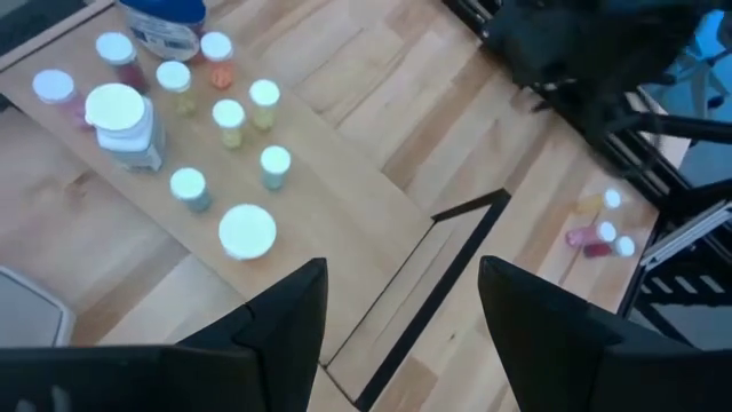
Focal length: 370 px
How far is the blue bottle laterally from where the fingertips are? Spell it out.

Left seven inches.

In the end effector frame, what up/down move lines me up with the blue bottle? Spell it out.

Up four inches.

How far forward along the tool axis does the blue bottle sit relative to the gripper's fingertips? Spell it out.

Ten inches.

